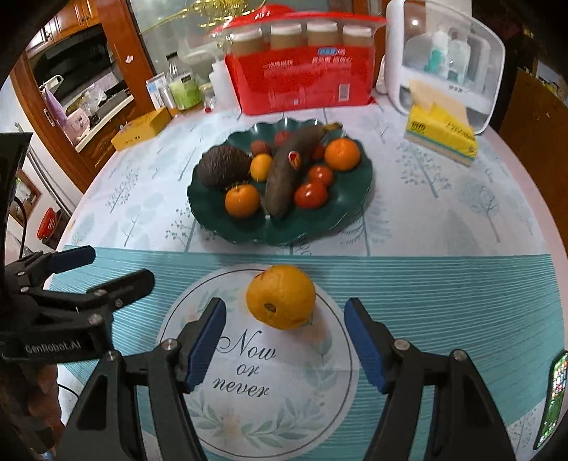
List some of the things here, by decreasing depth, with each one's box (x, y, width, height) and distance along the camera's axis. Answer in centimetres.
- yellow box: [111, 108, 60, 43], 42.2 cm
- green label bottle: [166, 52, 36, 59], 40.1 cm
- red tomato: [311, 143, 15, 20], 26.6 cm
- orange fruit: [250, 153, 22, 29], 25.4 cm
- yellow tissue pack: [405, 102, 73, 64], 25.3 cm
- orange fruit: [324, 138, 37, 33], 24.2 cm
- red tomato: [308, 165, 26, 23], 24.1 cm
- dark avocado: [197, 145, 55, 45], 23.9 cm
- dark green plate: [187, 118, 185, 128], 23.6 cm
- dark avocado: [265, 123, 77, 95], 23.1 cm
- orange fruit: [225, 184, 35, 35], 22.8 cm
- red tomato: [294, 182, 34, 27], 22.5 cm
- orange fruit: [246, 265, 70, 64], 15.5 cm

